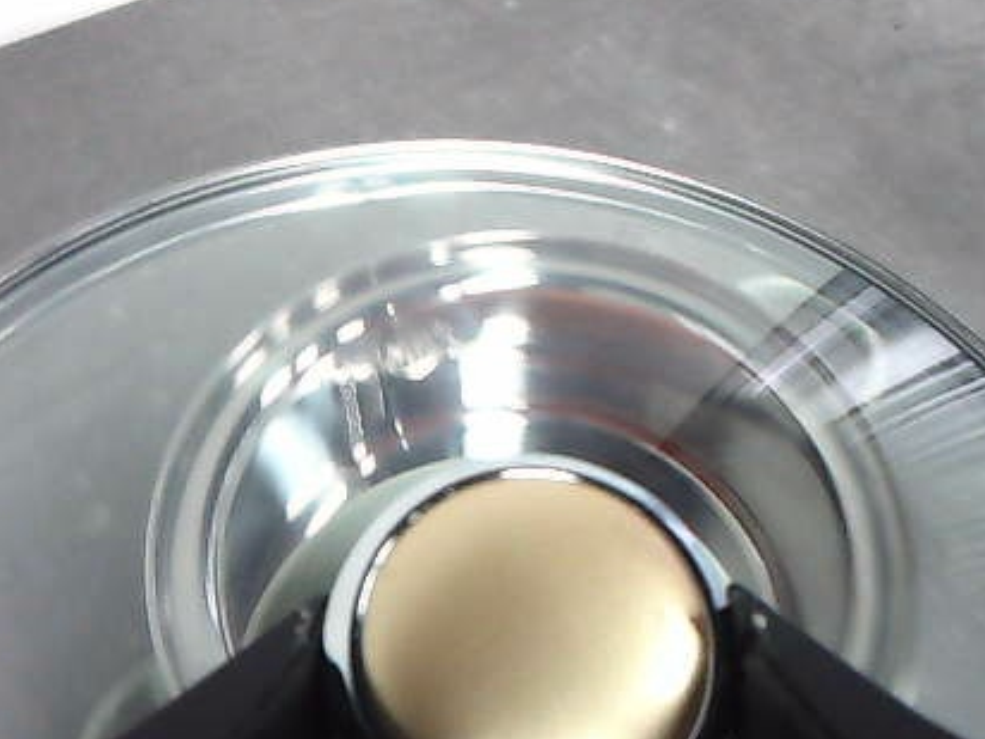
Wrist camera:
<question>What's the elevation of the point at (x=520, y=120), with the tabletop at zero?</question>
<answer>0.0 cm</answer>
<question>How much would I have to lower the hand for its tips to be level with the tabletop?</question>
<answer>31.6 cm</answer>
